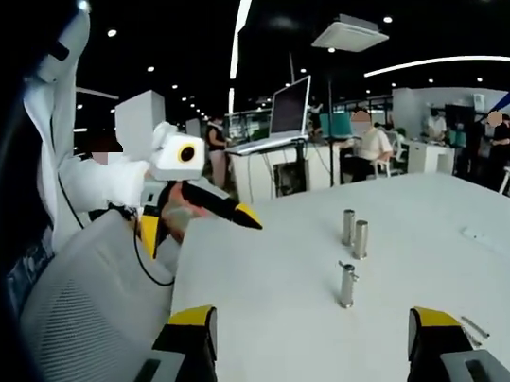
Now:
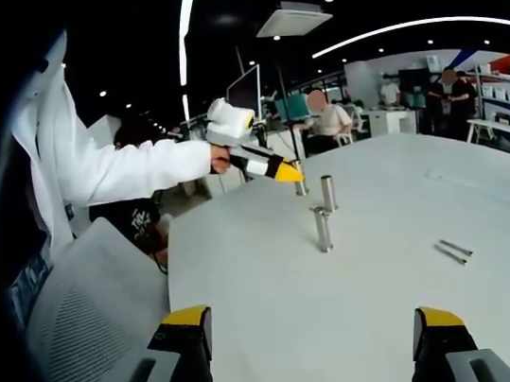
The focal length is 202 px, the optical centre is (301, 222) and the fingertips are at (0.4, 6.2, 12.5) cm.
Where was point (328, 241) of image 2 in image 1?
[349, 297]
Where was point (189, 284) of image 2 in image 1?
[198, 299]
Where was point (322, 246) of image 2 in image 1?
[342, 300]
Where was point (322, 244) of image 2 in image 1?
[342, 298]
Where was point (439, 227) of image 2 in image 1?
[461, 298]
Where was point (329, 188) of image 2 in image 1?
[363, 235]
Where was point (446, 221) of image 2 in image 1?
[469, 292]
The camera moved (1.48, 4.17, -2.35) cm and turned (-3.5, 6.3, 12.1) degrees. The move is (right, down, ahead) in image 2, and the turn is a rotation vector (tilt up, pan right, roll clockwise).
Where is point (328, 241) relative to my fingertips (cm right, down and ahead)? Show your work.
Match in image 1: (349, 297)
Lens distortion: too large to triangulate
Depth by eye ~ 26.3 cm
Right of the camera = (x - centre x) * depth / focal length = (328 - 301) * 26.3 / 202 = 3.5 cm
Down from the camera = (y - centre y) * depth / focal length = (241 - 222) * 26.3 / 202 = 2.5 cm
Offset = (right, down, depth) - fingertips = (3.5, 2.5, 26.3) - (0.4, 6.2, 12.5) = (3.1, -3.7, 13.8) cm
Would the fingertips close on that exact spot? no
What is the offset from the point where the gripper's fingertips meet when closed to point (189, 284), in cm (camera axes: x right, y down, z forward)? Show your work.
Match in image 1: (198, 299)
Lens distortion: too large to triangulate
Depth by eye ~ 26.3 cm
Right of the camera ~ -17.0 cm
Down from the camera ~ 9.4 cm
Offset = (right, down, depth) - fingertips = (-17.0, 9.4, 26.3) - (0.4, 6.2, 12.5) = (-17.4, 3.2, 13.8) cm
Would the fingertips close on that exact spot? no
